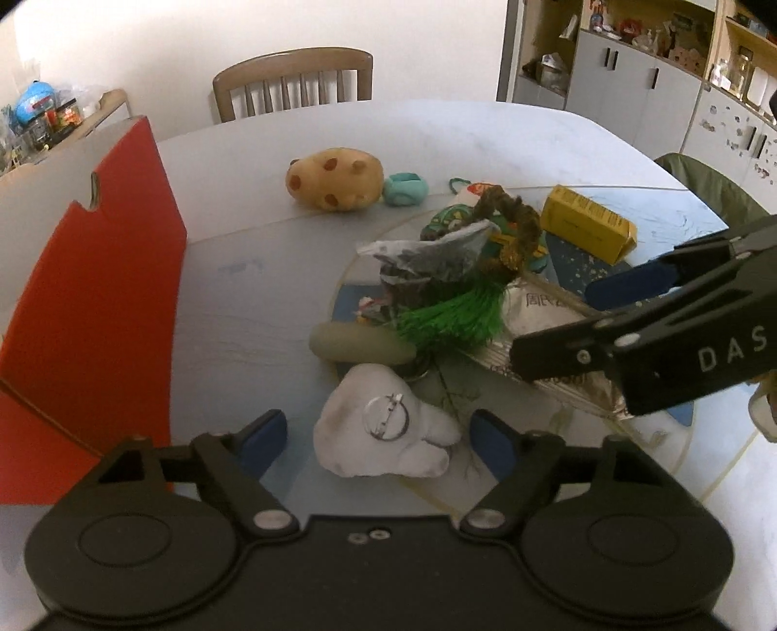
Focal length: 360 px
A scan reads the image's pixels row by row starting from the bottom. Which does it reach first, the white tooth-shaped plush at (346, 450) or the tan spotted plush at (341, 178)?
the white tooth-shaped plush

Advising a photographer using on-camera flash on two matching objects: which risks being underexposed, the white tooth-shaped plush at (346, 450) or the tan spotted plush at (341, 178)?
the tan spotted plush

